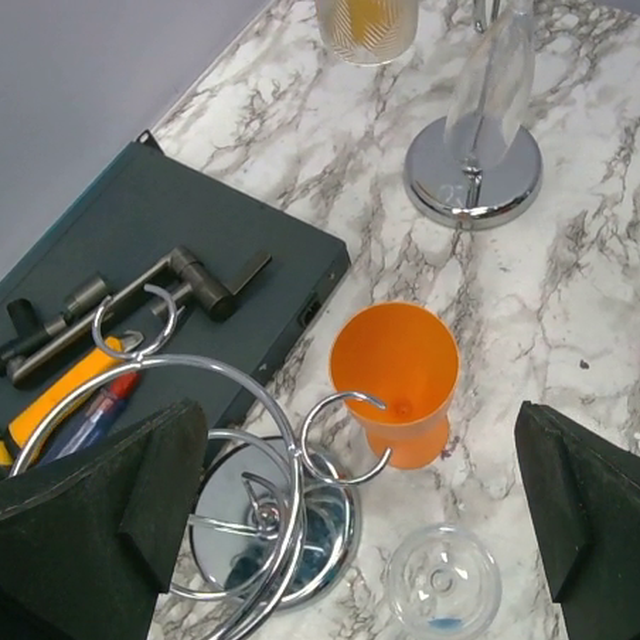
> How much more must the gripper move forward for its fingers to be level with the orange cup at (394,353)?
7.1 inches.
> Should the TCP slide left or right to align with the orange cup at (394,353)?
Right.
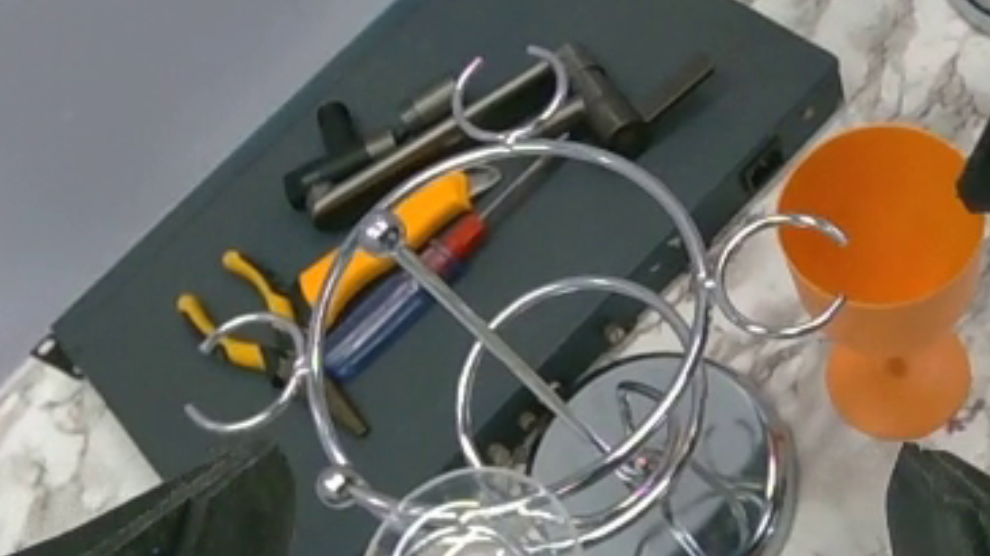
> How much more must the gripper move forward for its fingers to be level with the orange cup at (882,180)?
10.5 inches.
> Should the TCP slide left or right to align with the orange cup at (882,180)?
Right.
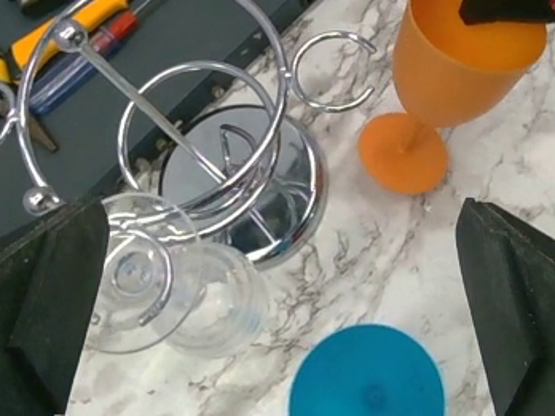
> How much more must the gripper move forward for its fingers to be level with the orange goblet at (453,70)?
7.0 inches.
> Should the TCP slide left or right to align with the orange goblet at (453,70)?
Right.
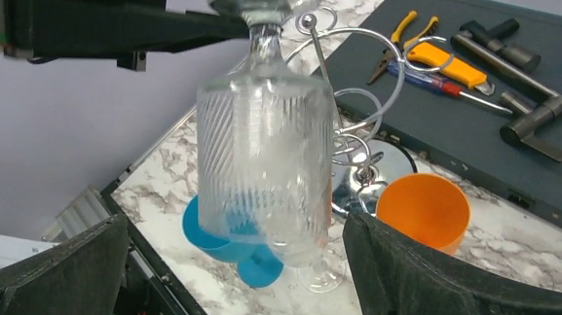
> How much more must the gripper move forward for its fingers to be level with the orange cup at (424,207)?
6.2 inches.
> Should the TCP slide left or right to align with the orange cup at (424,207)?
Right.
